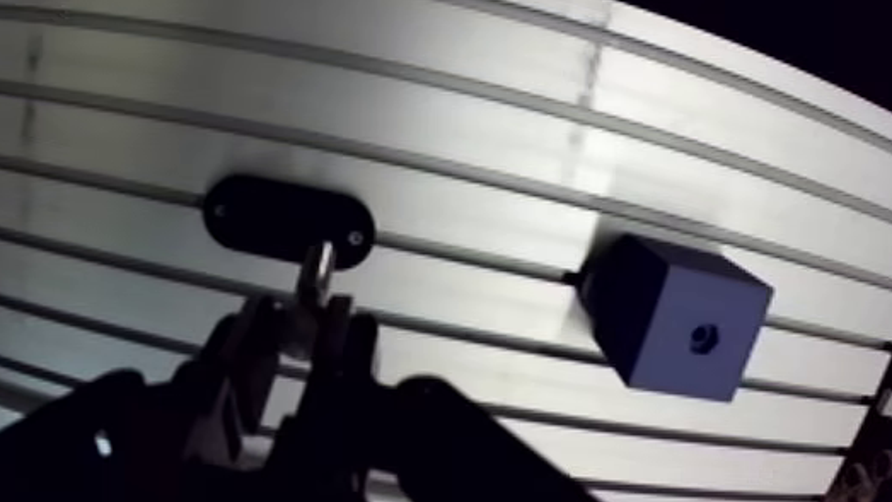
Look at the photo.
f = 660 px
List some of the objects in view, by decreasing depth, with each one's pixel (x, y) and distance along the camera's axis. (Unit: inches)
- black oval plate: [246, 214], 14.7 in
- blue box: [667, 318], 13.3 in

